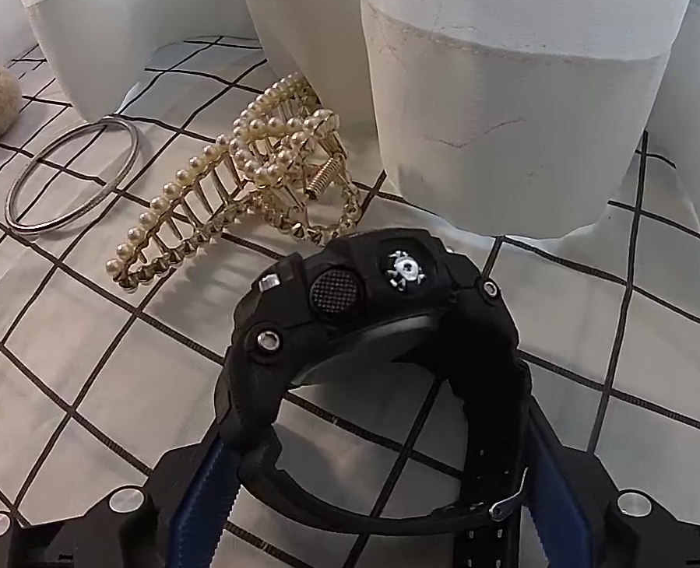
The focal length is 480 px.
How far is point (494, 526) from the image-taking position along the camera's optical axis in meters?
0.10

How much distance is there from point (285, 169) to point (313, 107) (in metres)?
0.07

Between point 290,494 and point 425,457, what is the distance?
0.139 ft

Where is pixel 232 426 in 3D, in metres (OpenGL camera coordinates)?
(-0.023, -0.028, -0.090)

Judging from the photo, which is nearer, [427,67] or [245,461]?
[245,461]

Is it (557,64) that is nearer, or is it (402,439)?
(557,64)

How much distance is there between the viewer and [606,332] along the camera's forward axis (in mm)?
134

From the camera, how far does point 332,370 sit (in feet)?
0.34

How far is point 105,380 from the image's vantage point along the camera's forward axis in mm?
135

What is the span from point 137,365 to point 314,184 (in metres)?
0.08

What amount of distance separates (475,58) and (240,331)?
3.24 inches

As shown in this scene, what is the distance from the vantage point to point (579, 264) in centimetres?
14.8

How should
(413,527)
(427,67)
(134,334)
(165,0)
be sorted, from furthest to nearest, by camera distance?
1. (165,0)
2. (134,334)
3. (427,67)
4. (413,527)

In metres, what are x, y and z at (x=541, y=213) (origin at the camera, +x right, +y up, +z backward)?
(0.060, 0.022, -0.141)

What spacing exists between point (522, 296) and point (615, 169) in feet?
0.17

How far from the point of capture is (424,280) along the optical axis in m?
0.09

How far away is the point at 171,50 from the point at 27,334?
0.19m

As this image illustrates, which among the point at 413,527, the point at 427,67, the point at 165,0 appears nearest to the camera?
the point at 413,527

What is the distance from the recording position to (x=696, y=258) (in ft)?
0.48

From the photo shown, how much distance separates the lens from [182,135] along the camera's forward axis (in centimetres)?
19.6

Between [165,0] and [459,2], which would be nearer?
[459,2]

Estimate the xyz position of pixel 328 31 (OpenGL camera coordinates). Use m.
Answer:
(-0.009, 0.088, -0.150)

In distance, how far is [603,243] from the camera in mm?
153
